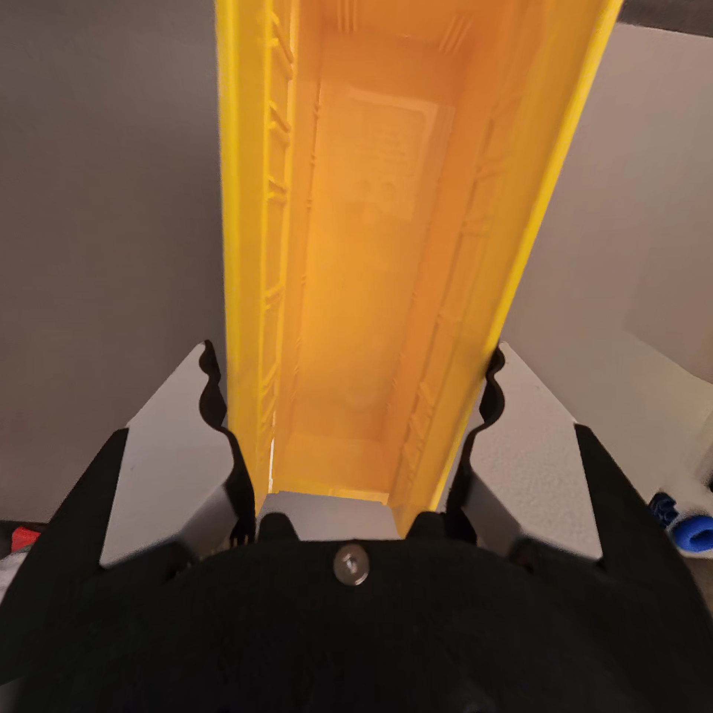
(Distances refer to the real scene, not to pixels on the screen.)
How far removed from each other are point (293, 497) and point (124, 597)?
37.8cm

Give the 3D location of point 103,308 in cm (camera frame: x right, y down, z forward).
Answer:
(-24.7, -4.7, 29.2)

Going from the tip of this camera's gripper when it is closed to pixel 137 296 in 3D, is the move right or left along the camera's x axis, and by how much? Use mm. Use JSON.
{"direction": "left", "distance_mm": 210}

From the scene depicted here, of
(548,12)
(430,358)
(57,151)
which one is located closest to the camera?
(548,12)

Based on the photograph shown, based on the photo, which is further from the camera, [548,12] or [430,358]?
[430,358]

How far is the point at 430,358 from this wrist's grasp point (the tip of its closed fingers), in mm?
50

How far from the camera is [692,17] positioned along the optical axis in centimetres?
21.4

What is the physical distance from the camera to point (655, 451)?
36.8cm

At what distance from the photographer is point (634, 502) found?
0.06 metres

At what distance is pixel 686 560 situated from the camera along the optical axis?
4.938ft

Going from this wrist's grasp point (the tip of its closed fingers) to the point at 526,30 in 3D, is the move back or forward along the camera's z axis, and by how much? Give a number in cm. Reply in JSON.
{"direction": "back", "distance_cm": 4.1}

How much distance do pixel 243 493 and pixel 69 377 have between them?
0.38m

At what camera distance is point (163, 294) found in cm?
28.8

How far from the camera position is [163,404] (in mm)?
90

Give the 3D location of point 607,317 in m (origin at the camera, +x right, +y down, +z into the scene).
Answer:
(0.253, -0.039, 0.301)

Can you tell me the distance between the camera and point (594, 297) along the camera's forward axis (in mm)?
293

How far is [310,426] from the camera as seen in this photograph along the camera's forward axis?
25.3 cm

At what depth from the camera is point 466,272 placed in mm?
139

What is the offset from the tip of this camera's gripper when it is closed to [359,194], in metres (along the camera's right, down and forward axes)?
(0.003, -0.090, 0.038)

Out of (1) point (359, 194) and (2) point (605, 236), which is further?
(2) point (605, 236)

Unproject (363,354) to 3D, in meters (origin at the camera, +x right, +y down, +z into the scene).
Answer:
(0.005, -0.002, 0.233)

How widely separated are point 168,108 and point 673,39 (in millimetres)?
379

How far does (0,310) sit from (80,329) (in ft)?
0.24

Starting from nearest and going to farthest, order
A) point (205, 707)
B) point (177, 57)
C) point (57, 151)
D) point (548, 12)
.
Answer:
point (205, 707) → point (548, 12) → point (177, 57) → point (57, 151)

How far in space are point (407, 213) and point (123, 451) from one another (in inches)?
7.52

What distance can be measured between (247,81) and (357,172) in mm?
96
